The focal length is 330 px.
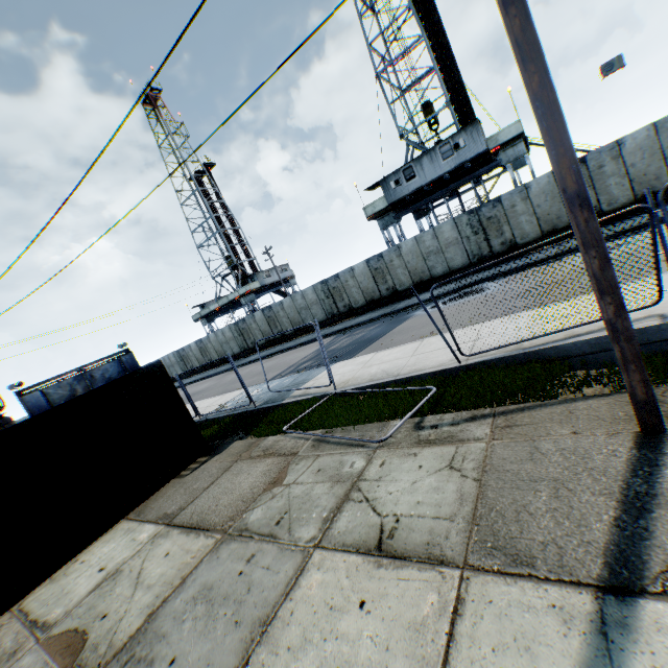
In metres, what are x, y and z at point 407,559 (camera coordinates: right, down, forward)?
(0.77, 2.36, 3.49)

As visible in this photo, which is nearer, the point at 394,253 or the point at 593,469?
the point at 593,469

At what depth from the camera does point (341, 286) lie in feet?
79.5

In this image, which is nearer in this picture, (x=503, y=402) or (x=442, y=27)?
(x=503, y=402)

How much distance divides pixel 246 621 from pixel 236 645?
0.23 m

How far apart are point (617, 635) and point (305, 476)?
451cm

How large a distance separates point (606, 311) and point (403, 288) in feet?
61.8

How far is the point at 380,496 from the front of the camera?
462cm

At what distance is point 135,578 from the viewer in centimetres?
531

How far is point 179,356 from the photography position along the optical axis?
124ft

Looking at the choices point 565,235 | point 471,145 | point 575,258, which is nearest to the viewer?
point 565,235

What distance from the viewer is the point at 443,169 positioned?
21.6 m

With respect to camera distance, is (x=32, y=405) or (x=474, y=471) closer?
(x=474, y=471)

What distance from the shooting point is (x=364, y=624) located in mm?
3051

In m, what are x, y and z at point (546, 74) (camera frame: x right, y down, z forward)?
(1.95, -2.38, 3.06)

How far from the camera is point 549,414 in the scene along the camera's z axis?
469cm

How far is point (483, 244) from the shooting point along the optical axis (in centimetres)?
1877

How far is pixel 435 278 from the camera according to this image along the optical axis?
20.7 meters

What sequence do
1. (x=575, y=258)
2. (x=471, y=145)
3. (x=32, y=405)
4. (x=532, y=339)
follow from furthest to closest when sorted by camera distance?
(x=32, y=405) > (x=471, y=145) > (x=575, y=258) > (x=532, y=339)

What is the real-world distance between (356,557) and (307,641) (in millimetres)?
903

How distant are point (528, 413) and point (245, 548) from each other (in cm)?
456

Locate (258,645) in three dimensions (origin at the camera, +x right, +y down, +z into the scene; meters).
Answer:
(-0.75, 3.09, 3.31)

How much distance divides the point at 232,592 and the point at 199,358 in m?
34.6
